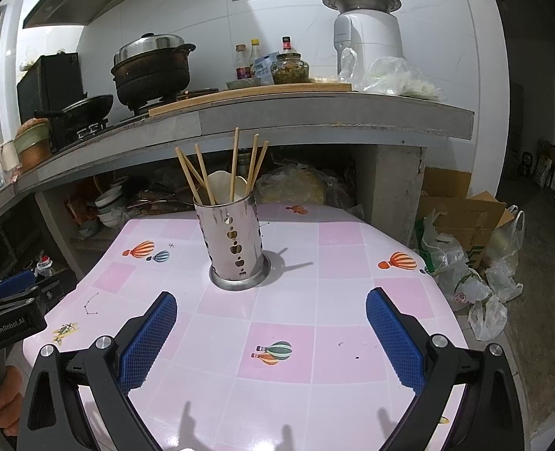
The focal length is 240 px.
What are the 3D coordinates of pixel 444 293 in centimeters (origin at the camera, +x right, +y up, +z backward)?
(66.1, -26.6, -72.5)

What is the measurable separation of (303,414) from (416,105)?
0.553 metres

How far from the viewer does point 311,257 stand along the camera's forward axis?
18.16 inches

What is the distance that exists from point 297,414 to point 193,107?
21.81 inches

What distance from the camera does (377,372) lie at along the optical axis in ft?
0.808

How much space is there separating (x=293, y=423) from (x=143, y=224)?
618mm

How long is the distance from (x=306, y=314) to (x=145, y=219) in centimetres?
53.9

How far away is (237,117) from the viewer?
1.405 ft

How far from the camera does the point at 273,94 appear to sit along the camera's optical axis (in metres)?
0.402

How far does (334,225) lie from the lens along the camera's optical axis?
1.799 ft

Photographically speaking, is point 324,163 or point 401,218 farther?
point 324,163

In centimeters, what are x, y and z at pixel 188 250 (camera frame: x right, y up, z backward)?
(-20.3, -5.8, -51.1)

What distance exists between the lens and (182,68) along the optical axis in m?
0.615

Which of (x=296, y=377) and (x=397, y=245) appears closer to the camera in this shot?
(x=296, y=377)

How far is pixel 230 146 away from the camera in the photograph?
50.7 centimetres

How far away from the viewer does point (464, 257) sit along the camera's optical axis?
0.541 metres

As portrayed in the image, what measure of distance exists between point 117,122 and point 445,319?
5.011 feet

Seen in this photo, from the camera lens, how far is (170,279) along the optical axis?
43.5cm

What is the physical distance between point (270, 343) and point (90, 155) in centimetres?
67.2

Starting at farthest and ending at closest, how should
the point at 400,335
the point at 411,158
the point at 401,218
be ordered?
the point at 401,218 → the point at 411,158 → the point at 400,335

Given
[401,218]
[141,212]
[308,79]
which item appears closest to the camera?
[401,218]

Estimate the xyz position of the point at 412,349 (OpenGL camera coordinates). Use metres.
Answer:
(0.046, -0.042, -0.062)

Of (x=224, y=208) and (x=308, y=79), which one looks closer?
(x=224, y=208)
